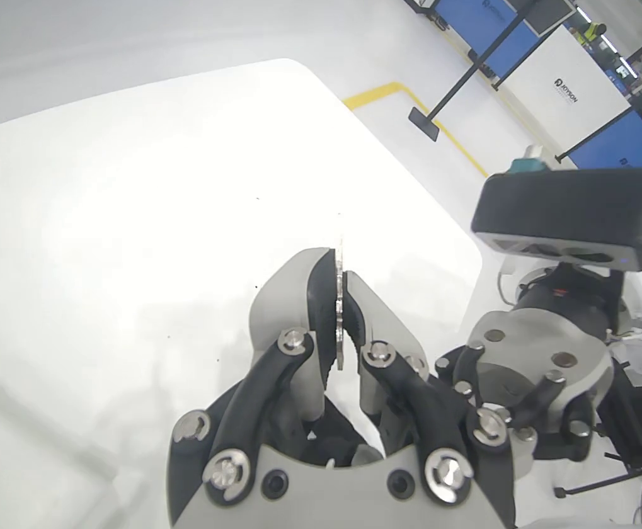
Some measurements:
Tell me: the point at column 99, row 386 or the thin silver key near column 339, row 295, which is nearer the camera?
thin silver key near column 339, row 295
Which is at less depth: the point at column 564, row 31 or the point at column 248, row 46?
point at column 248, row 46
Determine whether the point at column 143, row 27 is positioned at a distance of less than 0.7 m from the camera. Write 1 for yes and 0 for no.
0
